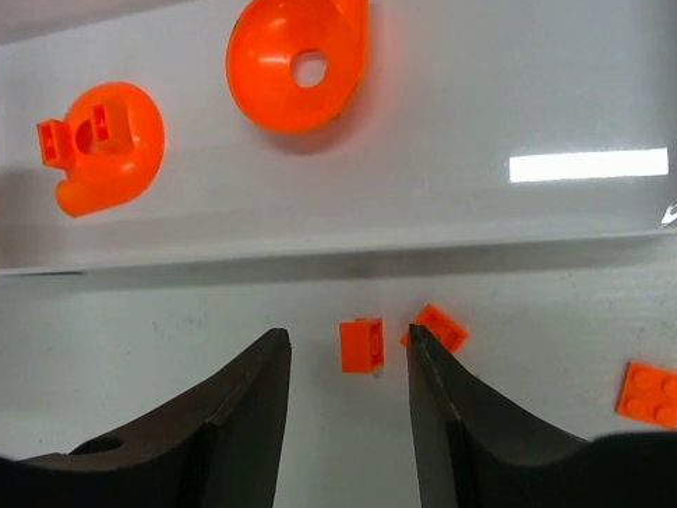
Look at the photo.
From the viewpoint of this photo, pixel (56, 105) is 228 millimetres away.
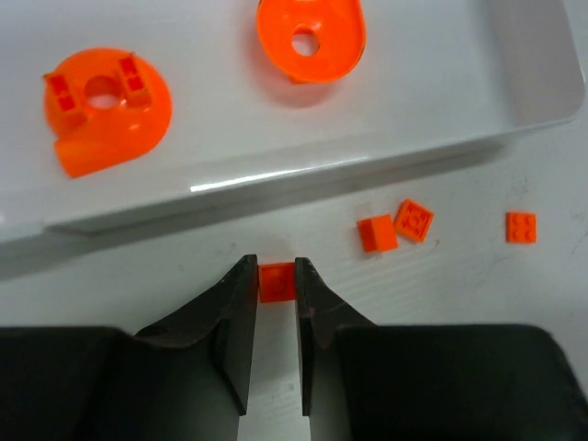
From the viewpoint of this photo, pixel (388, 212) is 173 millimetres away.
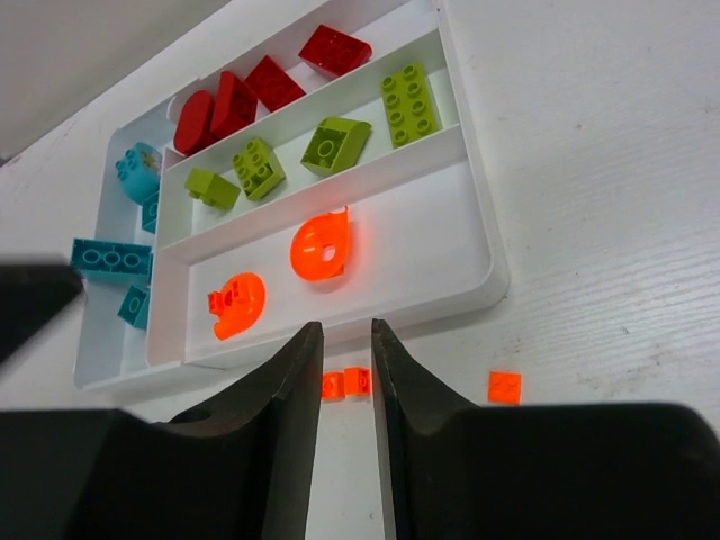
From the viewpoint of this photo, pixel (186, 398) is 353 millimetres away.
